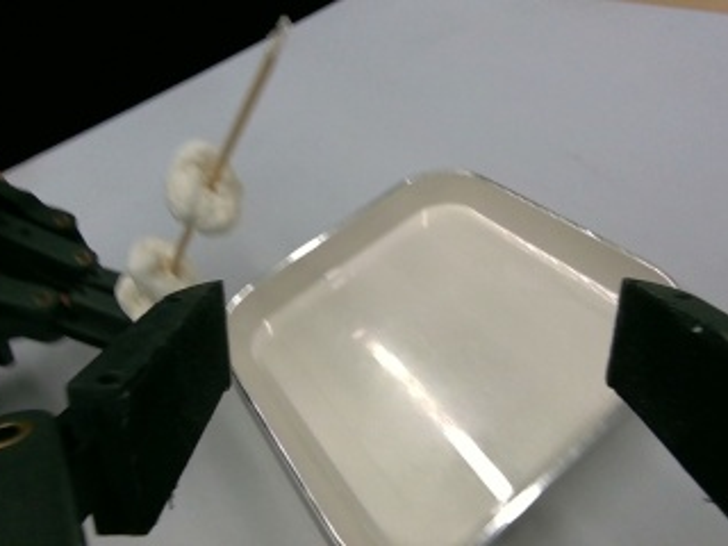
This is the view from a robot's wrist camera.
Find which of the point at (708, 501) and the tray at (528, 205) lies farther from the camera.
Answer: tray at (528, 205)
